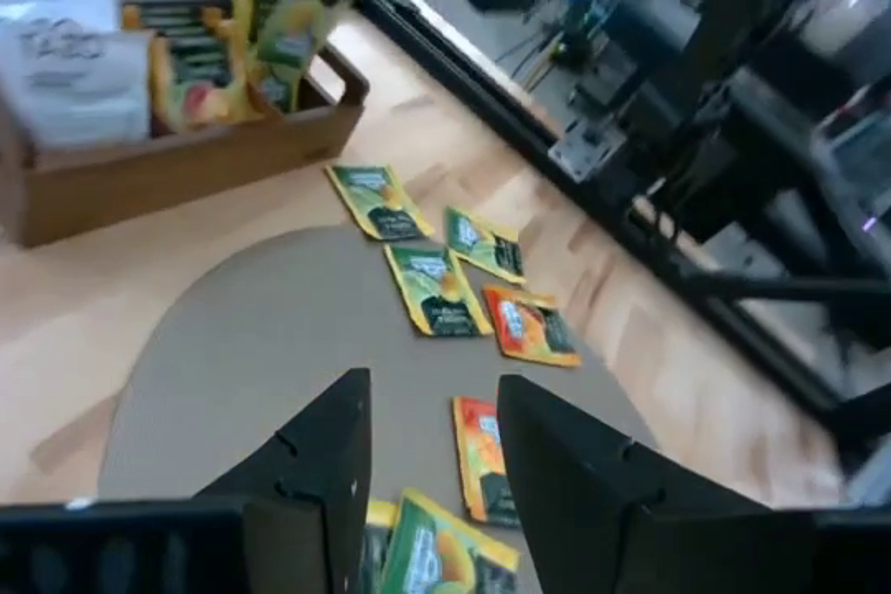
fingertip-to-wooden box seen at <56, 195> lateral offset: 16.4 centimetres left.
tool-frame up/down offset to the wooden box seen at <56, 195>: 1.8 centimetres up.
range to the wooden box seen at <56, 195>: 24.2 centimetres.
